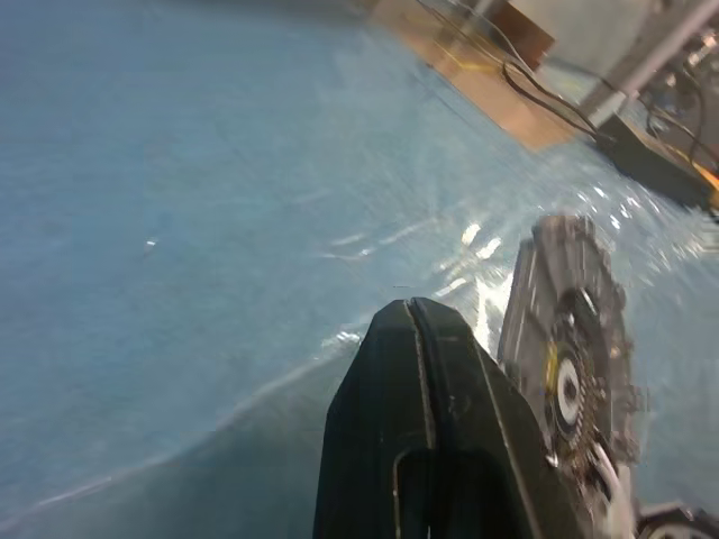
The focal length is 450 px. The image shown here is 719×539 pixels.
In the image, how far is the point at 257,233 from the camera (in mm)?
201

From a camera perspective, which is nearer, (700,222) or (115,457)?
(115,457)

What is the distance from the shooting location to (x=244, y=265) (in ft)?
0.604

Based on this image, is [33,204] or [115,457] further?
[33,204]

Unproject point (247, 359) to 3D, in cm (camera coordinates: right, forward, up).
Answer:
(-3.9, 15.5, -3.1)

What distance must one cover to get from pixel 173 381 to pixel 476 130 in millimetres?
408

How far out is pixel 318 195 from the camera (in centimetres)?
24.4

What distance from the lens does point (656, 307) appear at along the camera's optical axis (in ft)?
1.217

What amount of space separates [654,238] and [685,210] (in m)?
0.230

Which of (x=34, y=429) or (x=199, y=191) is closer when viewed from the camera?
(x=34, y=429)

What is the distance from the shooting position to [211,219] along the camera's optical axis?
0.193 meters

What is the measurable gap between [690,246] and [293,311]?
0.573m

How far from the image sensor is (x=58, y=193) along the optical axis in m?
0.165

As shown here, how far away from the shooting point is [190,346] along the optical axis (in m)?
0.148

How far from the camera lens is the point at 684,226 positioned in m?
0.600

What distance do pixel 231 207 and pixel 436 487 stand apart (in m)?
0.170

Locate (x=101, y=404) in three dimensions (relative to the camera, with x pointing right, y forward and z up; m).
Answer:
(-0.072, 0.123, -0.038)

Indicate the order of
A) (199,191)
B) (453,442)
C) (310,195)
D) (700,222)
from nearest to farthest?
(453,442), (199,191), (310,195), (700,222)

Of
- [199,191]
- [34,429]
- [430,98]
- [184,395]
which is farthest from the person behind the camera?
[430,98]

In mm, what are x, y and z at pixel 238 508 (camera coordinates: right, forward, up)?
(-34, 123, -66)

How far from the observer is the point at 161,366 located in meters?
0.138

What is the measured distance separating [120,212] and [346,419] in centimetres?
14.7

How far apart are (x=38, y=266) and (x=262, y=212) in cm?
9.5
